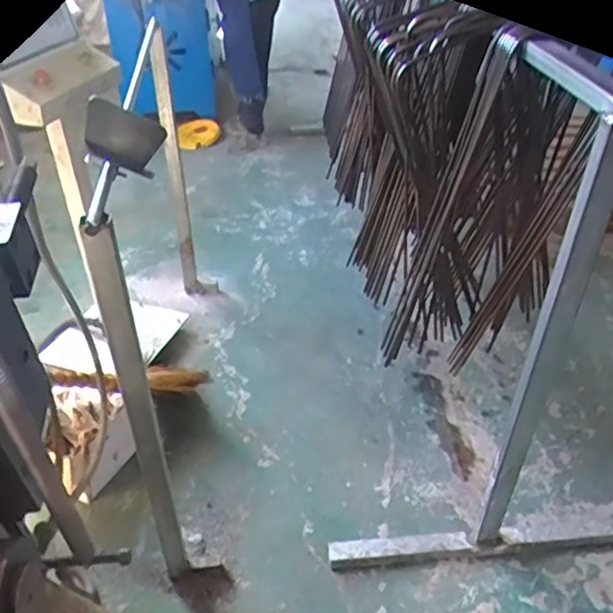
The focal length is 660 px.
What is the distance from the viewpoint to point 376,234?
2.127 metres

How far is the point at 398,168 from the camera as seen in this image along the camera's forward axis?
186.7 cm

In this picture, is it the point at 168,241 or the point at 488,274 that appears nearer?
the point at 488,274

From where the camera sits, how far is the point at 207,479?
190.4 cm

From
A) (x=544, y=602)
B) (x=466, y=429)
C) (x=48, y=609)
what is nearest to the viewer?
(x=48, y=609)

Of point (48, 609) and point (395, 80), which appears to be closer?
point (48, 609)

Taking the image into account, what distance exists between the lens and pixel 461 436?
6.919ft

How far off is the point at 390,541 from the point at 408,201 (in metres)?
0.934

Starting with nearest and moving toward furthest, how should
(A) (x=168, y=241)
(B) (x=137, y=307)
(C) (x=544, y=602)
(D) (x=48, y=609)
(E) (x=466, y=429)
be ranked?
1. (D) (x=48, y=609)
2. (C) (x=544, y=602)
3. (E) (x=466, y=429)
4. (B) (x=137, y=307)
5. (A) (x=168, y=241)

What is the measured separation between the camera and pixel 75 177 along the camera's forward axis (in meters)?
1.865

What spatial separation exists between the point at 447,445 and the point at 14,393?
6.028 feet

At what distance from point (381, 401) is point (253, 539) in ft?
2.063

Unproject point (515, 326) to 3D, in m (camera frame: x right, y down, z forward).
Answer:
(0.664, 0.063, 2.097)

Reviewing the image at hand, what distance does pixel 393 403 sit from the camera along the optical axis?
2169 millimetres

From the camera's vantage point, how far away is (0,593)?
1.144 feet

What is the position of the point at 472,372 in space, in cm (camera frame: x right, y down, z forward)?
(55.8, 22.2, 221.7)

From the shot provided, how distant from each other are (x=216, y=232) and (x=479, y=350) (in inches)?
52.70

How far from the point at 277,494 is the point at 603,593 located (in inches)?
34.52

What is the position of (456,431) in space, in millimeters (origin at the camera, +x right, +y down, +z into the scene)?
(486, 404, 2135)

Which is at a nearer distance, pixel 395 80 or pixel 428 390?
pixel 395 80

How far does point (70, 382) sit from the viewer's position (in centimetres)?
186.1

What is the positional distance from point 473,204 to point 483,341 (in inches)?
17.64

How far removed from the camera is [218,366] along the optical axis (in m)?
2.387
